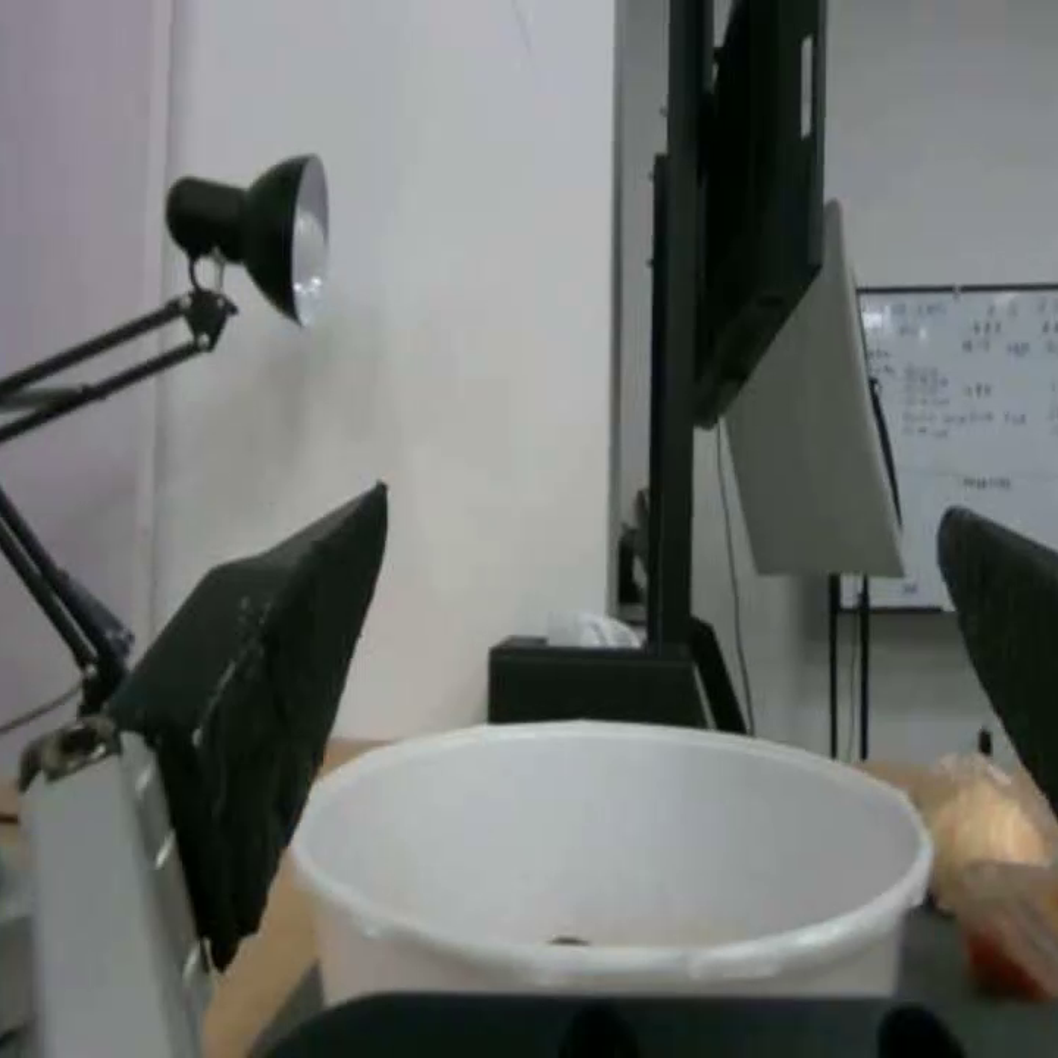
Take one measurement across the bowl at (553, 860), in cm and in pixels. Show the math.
Real span: about 20.2 cm
Opposite edges: (294, 865), (932, 855)
Apparent span = sqrt((932 - 294)^2 + (865 - 855)^2) = 638 px
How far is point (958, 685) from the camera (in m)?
2.865
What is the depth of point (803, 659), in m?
2.975
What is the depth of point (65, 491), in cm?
79.1
